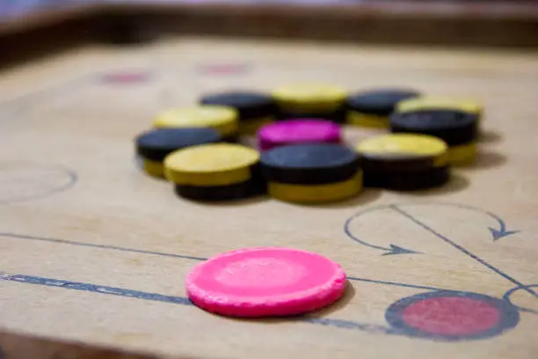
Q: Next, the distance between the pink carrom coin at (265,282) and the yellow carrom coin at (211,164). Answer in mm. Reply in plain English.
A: Close to 87 mm.
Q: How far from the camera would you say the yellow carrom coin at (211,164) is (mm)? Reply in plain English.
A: Maybe 373 mm.
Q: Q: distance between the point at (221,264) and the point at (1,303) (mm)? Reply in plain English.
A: Estimated: 59 mm.
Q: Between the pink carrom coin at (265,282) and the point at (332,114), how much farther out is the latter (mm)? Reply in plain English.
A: Roughly 172 mm.
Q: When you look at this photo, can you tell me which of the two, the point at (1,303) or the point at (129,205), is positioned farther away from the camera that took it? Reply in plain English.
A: It would be the point at (129,205).
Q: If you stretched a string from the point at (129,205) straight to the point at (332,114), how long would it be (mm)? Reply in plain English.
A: Around 127 mm.
